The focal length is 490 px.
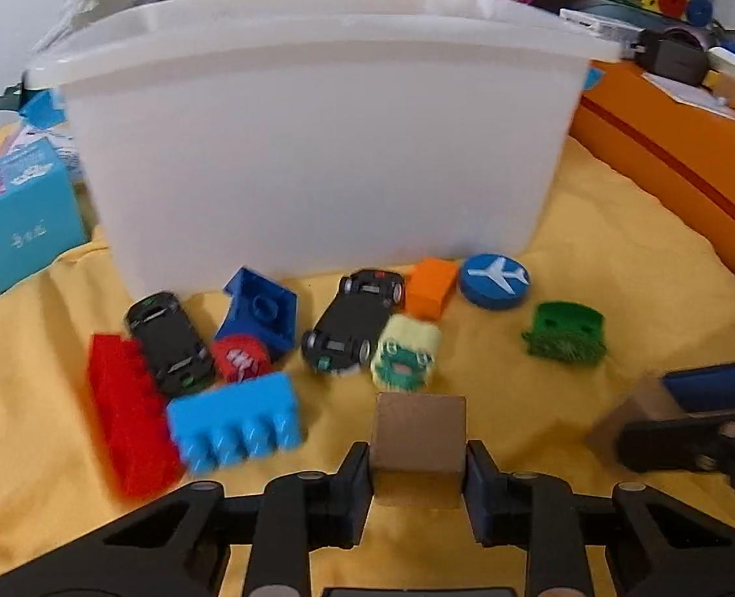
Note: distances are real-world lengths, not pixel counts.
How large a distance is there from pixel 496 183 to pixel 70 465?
241 millimetres

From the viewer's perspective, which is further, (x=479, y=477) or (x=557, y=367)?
(x=557, y=367)

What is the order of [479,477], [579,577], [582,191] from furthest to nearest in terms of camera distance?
1. [582,191]
2. [479,477]
3. [579,577]

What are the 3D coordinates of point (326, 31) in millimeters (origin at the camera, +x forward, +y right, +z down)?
(160, -17, -99)

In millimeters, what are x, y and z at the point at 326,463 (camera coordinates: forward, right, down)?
(178, -17, 62)

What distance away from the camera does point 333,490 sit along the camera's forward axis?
102mm

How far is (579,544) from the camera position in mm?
67

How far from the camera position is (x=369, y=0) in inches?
11.79

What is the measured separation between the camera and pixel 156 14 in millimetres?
269

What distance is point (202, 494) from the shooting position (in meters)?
0.088

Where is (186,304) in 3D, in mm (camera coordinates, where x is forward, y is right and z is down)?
(241, -94, 1)

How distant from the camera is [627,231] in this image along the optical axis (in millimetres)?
299

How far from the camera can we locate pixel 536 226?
277 millimetres

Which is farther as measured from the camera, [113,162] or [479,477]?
[113,162]

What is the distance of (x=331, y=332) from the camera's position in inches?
8.52

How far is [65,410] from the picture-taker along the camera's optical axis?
180 millimetres

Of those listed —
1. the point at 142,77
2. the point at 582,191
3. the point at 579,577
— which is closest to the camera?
the point at 579,577

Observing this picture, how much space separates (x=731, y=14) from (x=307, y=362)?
2.340 ft

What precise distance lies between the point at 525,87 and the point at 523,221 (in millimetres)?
84

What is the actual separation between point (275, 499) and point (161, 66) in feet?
0.526

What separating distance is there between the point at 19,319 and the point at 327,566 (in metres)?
0.212

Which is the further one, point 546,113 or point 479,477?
point 546,113

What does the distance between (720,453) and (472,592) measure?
3.65 inches
